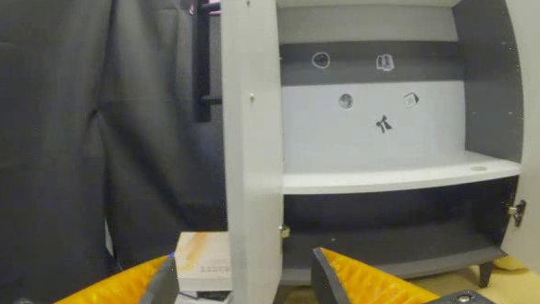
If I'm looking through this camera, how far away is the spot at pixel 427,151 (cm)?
The spot at pixel 427,151 sits about 70.6 centimeters away.
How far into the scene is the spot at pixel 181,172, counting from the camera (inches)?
It's 40.6 inches away.
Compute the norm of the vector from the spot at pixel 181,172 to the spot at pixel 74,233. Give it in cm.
Close to 47.9 centimeters.
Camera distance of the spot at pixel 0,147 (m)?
The camera is 0.567 meters from the spot at pixel 0,147.
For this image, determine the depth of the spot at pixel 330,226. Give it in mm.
Depth: 730 millimeters.
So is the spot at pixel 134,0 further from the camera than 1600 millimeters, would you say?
no
